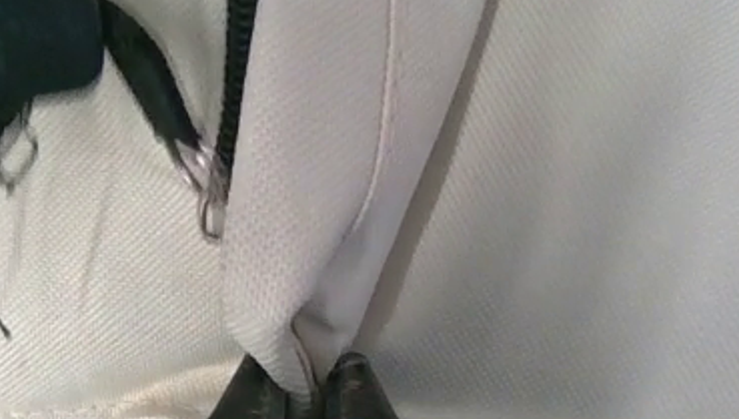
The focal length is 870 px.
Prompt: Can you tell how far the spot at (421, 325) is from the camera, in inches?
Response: 5.7 in

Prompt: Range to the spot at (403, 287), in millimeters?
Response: 144 mm

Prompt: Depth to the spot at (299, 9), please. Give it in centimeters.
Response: 12.4 cm

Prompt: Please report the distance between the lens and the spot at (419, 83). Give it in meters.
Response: 0.132 m

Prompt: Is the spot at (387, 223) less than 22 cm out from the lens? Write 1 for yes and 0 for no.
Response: 1

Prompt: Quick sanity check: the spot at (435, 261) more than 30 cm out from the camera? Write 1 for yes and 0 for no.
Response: 0

